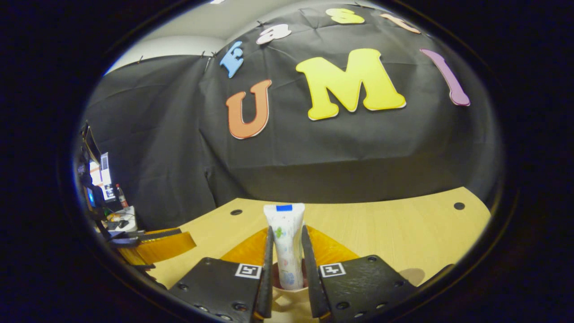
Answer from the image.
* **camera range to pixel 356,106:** 15.8 inches.
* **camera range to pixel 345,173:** 19.1 inches.
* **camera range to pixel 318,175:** 21.3 inches.
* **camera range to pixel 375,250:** 9.5 inches.
